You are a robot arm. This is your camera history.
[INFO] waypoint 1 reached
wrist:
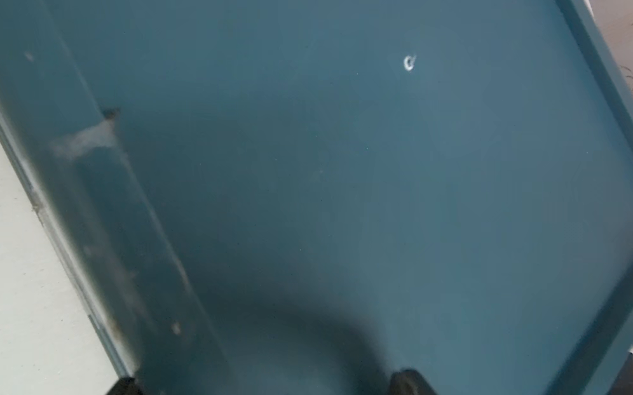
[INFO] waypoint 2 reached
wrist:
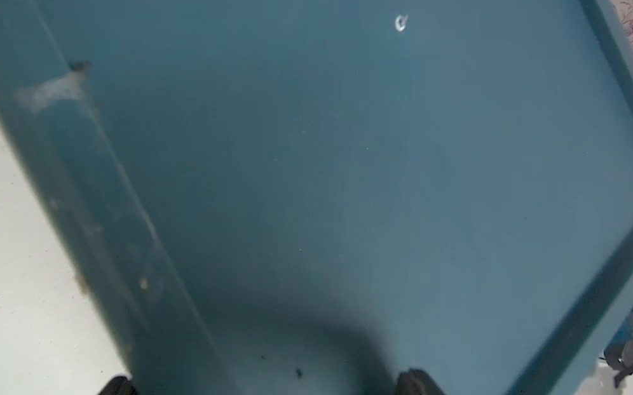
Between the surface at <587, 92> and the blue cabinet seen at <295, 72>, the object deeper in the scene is the surface at <587, 92>.
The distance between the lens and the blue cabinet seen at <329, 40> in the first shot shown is 108 mm.
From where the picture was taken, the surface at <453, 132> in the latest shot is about 130 mm away.
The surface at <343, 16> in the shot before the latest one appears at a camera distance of 112 mm.
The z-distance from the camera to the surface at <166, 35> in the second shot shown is 85 mm.
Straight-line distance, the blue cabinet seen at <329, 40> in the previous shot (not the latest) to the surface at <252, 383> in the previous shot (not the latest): 77 mm.
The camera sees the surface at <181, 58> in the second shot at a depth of 87 mm.
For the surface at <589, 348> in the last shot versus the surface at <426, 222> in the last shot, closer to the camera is the surface at <426, 222> in the last shot.
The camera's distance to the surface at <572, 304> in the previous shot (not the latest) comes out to 149 mm.
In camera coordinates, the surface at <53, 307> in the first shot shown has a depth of 247 mm.
